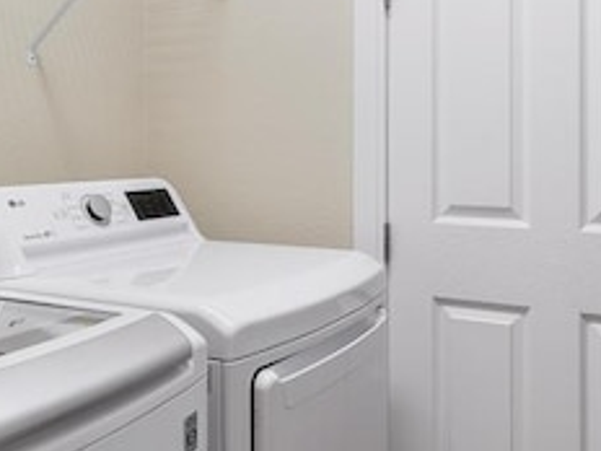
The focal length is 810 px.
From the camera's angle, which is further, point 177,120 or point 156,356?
point 177,120

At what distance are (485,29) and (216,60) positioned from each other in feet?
2.43

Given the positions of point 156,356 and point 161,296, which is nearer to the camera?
point 156,356

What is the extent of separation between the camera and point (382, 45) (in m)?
1.98

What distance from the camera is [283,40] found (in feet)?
6.92

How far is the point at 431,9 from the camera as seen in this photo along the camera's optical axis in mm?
1936

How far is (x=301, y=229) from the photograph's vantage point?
213 centimetres

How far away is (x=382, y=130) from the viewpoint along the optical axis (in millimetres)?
2010

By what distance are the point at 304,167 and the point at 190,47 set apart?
0.49m

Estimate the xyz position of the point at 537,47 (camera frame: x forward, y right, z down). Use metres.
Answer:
(1.83, 0.53, -0.41)

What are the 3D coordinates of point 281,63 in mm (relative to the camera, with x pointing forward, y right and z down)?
(2118, -55, -435)

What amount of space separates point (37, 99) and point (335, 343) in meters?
1.00

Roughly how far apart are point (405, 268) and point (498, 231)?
25 centimetres

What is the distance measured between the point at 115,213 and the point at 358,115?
656 millimetres

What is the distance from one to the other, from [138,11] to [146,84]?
21 cm

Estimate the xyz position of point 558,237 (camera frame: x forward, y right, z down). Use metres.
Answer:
(1.85, 0.57, 0.02)

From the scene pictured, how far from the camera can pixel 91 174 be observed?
2.15 m

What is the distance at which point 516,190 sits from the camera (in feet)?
6.19

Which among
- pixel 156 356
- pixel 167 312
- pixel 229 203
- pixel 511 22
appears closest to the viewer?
pixel 156 356

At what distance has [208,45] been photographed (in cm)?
221

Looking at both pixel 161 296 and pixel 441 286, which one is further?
pixel 441 286

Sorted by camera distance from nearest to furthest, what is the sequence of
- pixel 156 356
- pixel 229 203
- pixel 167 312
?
pixel 156 356 < pixel 167 312 < pixel 229 203

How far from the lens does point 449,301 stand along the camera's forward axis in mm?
1993
